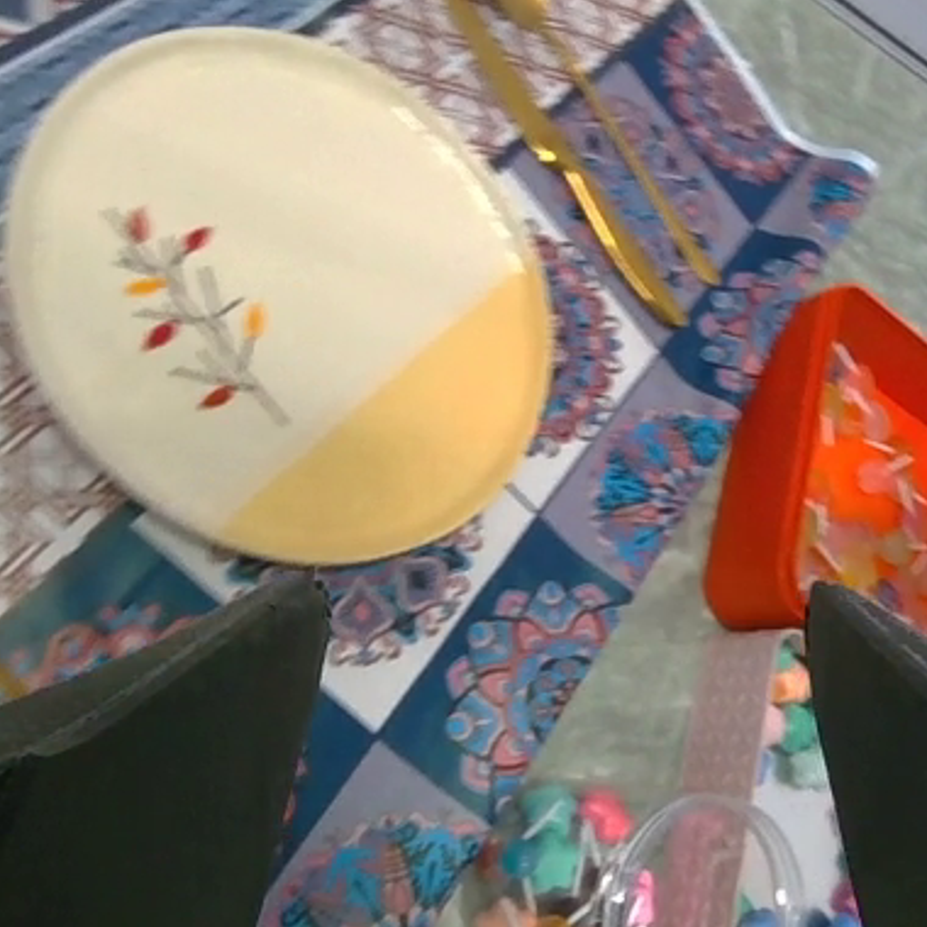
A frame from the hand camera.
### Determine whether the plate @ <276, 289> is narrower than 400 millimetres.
yes

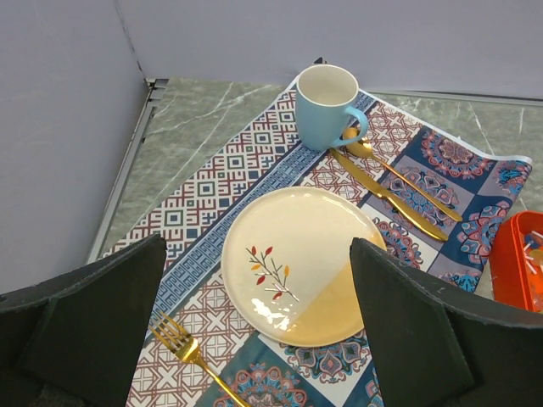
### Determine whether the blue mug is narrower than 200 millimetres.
yes

